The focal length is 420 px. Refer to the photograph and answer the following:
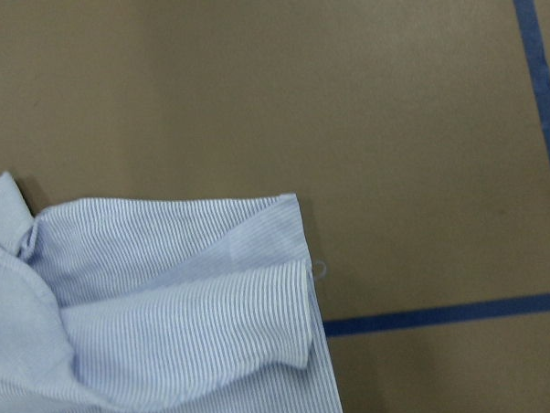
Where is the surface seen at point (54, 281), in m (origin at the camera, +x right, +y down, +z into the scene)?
(-0.154, 0.053, 0.295)

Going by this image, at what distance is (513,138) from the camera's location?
0.758 ft

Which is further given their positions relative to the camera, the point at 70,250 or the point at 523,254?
the point at 70,250

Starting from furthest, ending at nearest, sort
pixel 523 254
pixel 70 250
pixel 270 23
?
pixel 70 250, pixel 270 23, pixel 523 254

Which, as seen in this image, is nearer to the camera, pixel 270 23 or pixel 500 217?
pixel 500 217

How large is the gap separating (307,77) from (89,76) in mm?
155

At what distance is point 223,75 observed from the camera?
27.2 centimetres

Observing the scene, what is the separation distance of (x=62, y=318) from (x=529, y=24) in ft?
1.090

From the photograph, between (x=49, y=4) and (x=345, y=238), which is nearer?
(x=345, y=238)

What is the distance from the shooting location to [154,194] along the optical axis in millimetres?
280

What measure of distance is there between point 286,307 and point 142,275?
0.107 metres

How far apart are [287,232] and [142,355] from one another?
111 mm

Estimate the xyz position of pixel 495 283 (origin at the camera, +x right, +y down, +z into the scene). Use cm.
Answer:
(12.0, 4.2, 23.0)

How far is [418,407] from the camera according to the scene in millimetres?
237

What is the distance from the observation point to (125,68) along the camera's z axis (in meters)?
0.289

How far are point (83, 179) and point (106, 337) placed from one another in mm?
110

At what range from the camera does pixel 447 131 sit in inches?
9.42

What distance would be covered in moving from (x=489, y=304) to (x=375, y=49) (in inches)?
6.26

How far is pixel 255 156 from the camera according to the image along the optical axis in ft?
0.865

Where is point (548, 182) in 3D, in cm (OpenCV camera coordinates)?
(14.7, -1.3, 22.6)

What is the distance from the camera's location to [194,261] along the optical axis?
0.861ft

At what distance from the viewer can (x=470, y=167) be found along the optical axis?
9.28 inches

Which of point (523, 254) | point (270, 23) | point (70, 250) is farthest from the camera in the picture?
point (70, 250)
